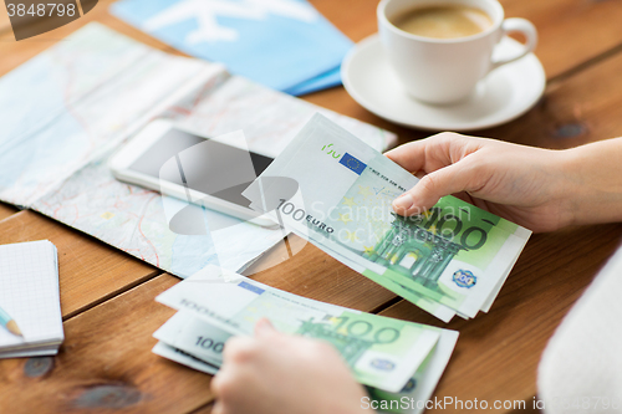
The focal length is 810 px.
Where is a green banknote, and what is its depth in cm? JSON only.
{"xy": [208, 358], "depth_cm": 41.7}
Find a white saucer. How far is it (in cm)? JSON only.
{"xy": [453, 117], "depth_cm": 57.9}
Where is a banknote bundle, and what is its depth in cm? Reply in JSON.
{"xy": [295, 315], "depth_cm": 43.2}
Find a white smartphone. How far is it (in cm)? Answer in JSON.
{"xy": [192, 170], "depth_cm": 52.4}
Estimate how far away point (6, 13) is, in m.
0.71
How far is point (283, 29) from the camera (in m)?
0.69
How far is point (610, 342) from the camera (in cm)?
37.4
